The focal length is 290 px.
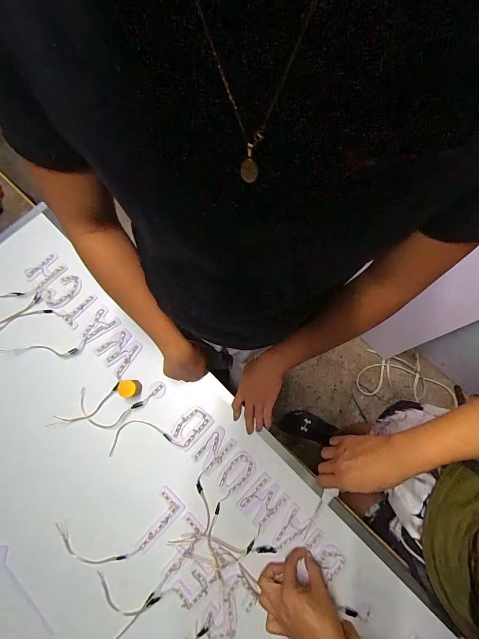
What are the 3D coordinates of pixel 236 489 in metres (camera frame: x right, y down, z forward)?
(-0.006, 0.327, 0.549)

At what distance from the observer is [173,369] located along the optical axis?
51.3 cm

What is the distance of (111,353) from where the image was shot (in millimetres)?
594

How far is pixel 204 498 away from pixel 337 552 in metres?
0.27

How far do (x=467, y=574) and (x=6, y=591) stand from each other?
2.582 ft

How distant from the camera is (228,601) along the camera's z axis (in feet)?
1.67

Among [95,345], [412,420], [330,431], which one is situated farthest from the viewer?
[330,431]

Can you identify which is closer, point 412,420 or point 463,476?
point 463,476

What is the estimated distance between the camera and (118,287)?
0.41 m

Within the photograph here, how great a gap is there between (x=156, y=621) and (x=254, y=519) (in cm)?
23.3

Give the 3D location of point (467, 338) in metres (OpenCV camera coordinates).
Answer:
(1.151, 0.097, 1.444)

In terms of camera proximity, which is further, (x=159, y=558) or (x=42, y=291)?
(x=42, y=291)

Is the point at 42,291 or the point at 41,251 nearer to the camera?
the point at 42,291

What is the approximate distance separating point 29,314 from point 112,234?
0.37 metres

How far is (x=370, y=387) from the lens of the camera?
1377mm

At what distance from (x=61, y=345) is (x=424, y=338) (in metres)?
1.29

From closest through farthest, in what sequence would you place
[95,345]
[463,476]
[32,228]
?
[463,476] → [95,345] → [32,228]

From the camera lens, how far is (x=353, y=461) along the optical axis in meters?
0.45

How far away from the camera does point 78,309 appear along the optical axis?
0.61 meters

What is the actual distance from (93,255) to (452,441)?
1.776 ft

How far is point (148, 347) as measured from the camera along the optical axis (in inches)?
23.73

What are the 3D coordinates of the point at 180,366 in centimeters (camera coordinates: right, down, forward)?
(-10.2, 8.1, 49.3)

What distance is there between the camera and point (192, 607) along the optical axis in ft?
1.66
